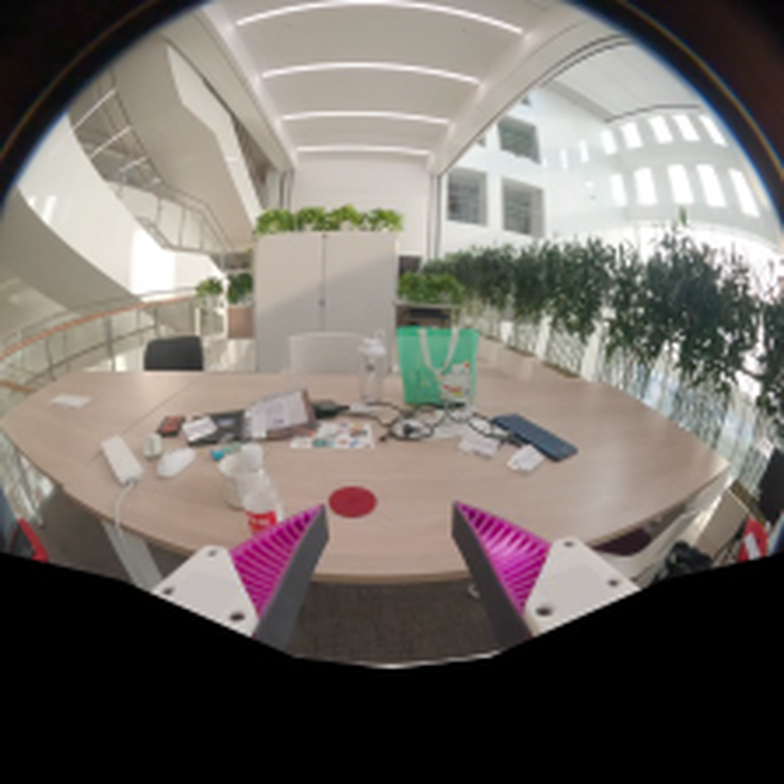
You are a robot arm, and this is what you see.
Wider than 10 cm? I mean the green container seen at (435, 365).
yes
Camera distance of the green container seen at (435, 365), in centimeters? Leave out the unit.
95.4
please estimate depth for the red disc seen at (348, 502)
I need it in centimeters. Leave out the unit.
52.4
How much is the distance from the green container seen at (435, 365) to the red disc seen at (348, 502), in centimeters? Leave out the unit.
55.6
